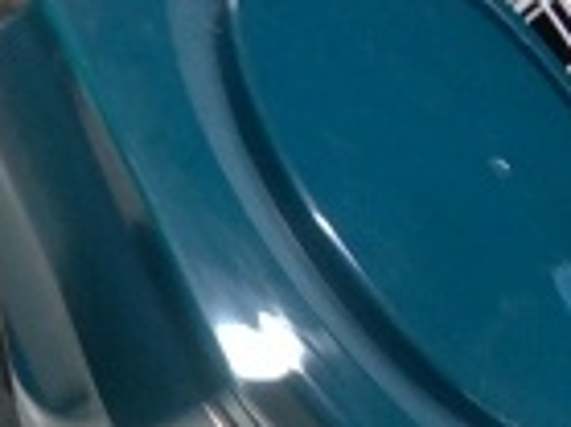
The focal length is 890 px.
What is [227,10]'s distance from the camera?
0.408ft

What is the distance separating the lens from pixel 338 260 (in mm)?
108

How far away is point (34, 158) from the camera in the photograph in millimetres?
88

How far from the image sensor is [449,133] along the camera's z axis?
14.7 cm

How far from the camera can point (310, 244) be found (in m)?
0.109

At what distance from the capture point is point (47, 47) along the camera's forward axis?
86 millimetres

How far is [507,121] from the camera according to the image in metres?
0.166

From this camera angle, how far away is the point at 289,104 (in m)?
0.120

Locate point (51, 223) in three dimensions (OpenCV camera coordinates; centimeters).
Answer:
(-2.2, 0.1, 8.8)

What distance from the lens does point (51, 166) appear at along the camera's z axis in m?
0.090
